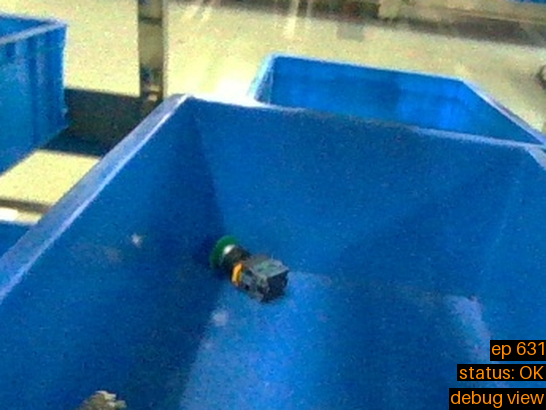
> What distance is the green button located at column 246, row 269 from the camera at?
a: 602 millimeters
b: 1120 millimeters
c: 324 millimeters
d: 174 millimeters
a
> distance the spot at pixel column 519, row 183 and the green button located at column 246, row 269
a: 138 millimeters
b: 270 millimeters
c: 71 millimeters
b
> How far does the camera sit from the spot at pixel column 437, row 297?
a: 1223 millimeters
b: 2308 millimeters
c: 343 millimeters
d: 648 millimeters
d
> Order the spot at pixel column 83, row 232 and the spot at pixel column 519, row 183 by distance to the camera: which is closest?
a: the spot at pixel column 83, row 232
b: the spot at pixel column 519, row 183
a
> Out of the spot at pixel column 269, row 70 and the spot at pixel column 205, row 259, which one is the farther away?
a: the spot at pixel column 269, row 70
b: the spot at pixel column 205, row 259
a
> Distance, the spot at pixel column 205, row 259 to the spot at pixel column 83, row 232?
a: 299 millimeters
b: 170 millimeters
a
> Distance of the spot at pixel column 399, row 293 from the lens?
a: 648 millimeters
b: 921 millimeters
a
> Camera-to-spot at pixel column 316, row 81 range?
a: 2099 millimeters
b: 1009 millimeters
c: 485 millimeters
b
